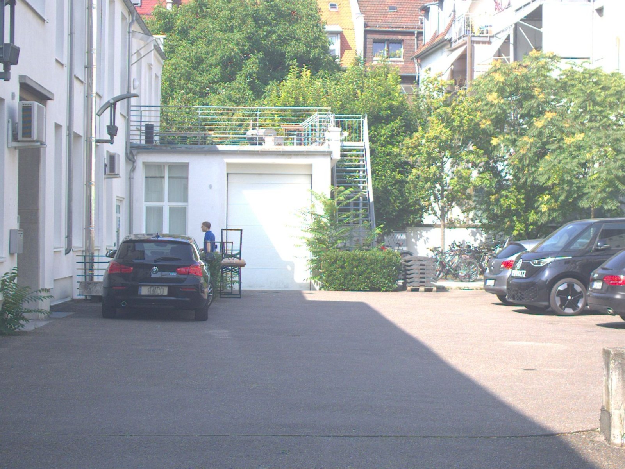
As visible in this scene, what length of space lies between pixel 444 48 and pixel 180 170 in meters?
34.3

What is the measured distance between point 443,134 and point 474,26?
2183 centimetres

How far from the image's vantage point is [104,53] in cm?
2901

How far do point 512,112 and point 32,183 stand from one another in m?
26.0

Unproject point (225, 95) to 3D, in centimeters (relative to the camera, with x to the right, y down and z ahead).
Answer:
(-439, -697, 6763)

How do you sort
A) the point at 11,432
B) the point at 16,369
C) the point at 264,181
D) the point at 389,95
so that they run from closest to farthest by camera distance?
the point at 11,432
the point at 16,369
the point at 264,181
the point at 389,95

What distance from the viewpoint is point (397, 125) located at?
4940 cm

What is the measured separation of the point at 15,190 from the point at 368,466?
410 inches

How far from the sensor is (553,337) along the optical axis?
20.8 meters

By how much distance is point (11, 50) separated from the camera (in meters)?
17.4

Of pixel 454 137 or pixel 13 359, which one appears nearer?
pixel 13 359

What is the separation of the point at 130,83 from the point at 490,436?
27.1 m

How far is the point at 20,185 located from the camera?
59.5ft

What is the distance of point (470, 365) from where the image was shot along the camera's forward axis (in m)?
16.2

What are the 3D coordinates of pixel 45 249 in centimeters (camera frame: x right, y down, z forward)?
(-417, 23, 2080)

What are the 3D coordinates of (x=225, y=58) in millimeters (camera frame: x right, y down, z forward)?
(-4395, -8830, 67453)

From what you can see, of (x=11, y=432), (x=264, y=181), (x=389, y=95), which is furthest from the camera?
(x=389, y=95)

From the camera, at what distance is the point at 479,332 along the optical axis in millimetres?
21695

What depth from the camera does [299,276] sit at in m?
38.6

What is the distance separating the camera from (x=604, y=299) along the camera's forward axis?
22198 millimetres

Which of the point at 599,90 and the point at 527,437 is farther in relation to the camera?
the point at 599,90

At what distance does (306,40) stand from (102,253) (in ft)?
141
